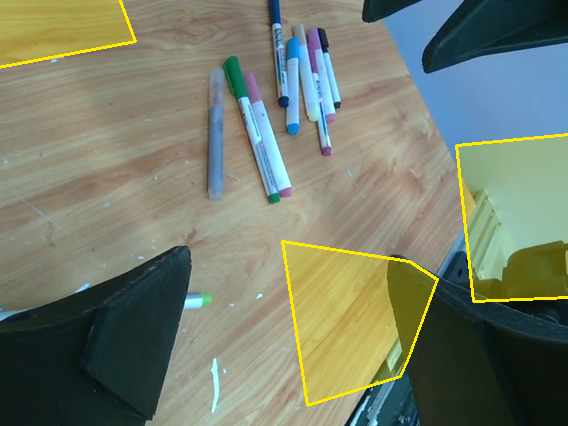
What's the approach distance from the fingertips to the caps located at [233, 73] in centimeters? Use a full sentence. Measured along the approach axis, the fingertips are short of the caps located at [233, 73] by 21.8 centimetres.
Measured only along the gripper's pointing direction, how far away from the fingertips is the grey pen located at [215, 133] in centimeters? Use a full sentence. Along the gripper's pointing direction, the grey pen located at [215, 133] lies ahead of the fingertips by 14.9 centimetres.
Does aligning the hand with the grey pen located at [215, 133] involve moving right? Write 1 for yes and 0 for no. 0
